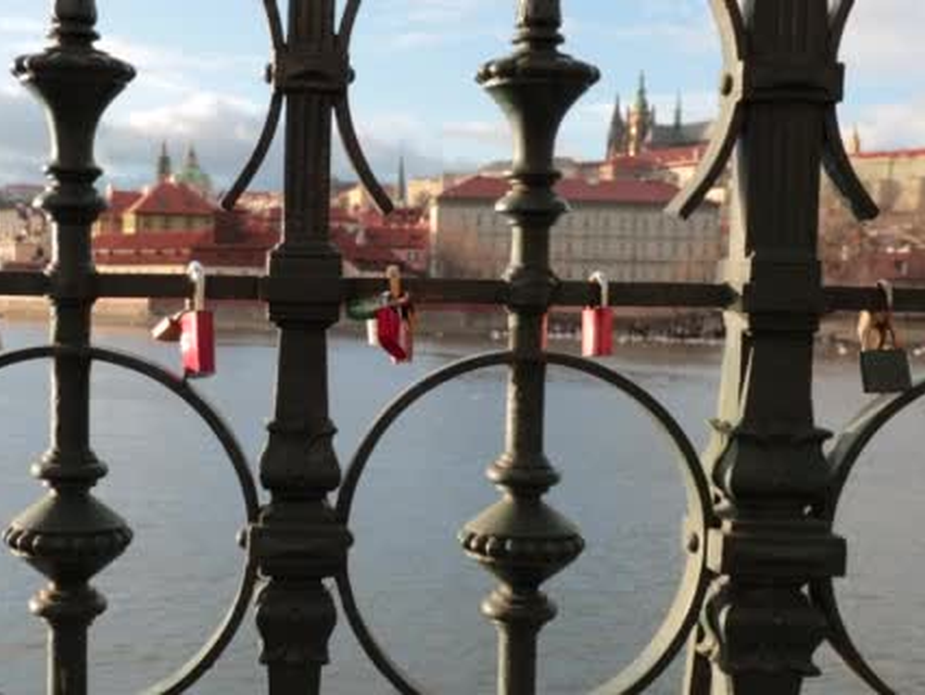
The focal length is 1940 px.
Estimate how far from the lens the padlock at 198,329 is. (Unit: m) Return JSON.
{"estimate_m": 1.24}
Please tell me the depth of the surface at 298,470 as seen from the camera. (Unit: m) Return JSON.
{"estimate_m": 1.26}
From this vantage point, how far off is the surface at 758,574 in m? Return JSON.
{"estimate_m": 1.26}
